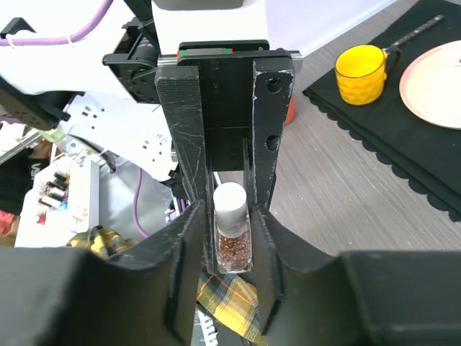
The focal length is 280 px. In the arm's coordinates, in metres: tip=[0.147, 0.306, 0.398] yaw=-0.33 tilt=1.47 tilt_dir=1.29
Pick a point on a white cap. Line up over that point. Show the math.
White cap: pixel (229, 196)
Spot straight below the gripper: (226, 206)
Gap right in the image ≈ 0.009 m
Gap up in the image ≈ -0.003 m
Image right, in the arm's axes = (cos(yaw), sin(yaw)) = (cos(-0.33), sin(-0.33)) = (0.946, -0.324)
Image up, in the arm's axes = (-sin(yaw), cos(yaw)) = (0.324, 0.946)
Move = gap right × image right + gap up × image up = 0.009 × (0.946, -0.324) + (-0.003) × (0.324, 0.946) = (0.008, -0.006) m
Goal = tip + move = (0.147, 0.306) + (0.008, -0.006) = (0.155, 0.300) m
Length of the move = √(0.008² + (-0.006)²) = 0.010 m
Already lined up (within 0.02 m)? 0.010 < 0.02, so yes
